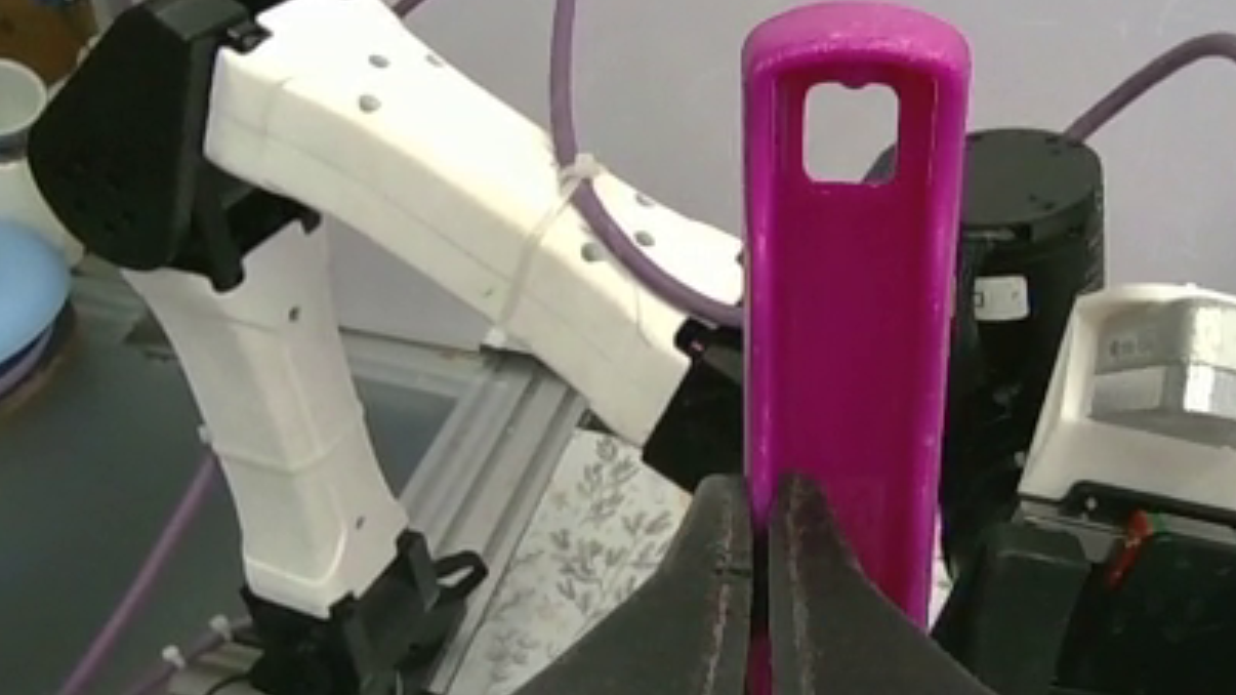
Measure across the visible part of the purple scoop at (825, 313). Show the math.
Actual size ~ 2.1 cm
Edge pixels: (748, 313), (948, 313)
Size in the image = 948 - 748 = 200 px
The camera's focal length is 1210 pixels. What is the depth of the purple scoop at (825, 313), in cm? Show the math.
Distance = focal length * actual size / size in the image = 1210 * 2.1 / 200 = 12.7 cm
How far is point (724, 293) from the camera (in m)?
0.390
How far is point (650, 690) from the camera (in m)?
0.083
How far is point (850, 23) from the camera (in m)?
0.117
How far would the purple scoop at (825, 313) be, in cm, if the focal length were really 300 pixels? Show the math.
Distance = focal length * actual size / size in the image = 300 * 2.1 / 200 = 3.1 cm
